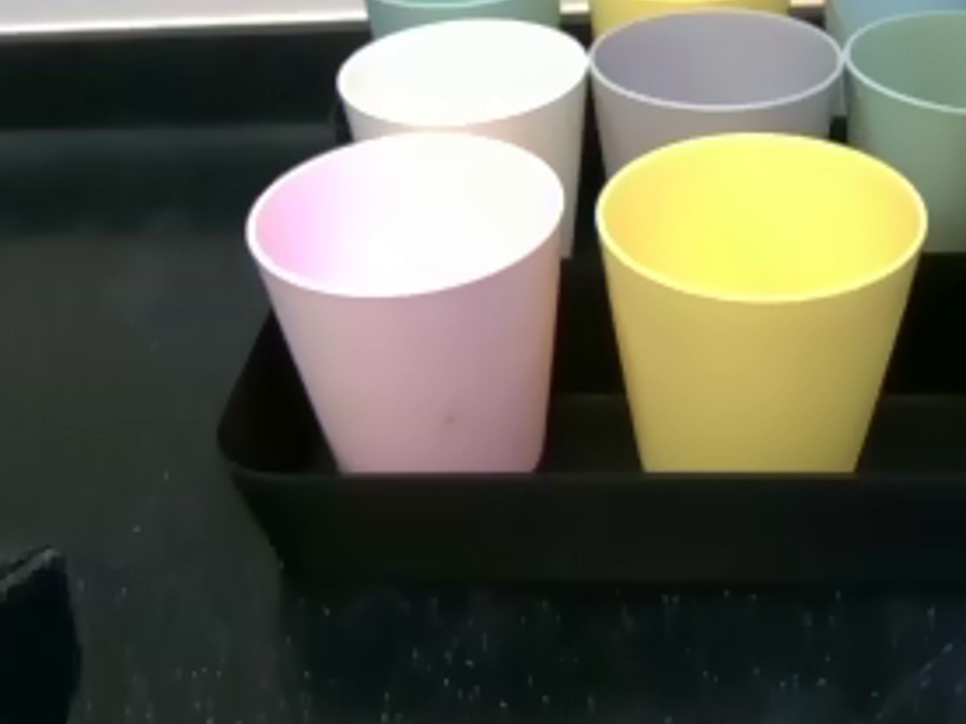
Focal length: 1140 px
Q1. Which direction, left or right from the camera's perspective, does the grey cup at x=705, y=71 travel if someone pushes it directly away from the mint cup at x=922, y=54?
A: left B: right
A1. A

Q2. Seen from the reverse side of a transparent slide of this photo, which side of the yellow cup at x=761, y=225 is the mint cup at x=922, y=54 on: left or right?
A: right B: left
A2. B

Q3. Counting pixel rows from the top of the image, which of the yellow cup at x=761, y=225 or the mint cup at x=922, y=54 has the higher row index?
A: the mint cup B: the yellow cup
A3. B

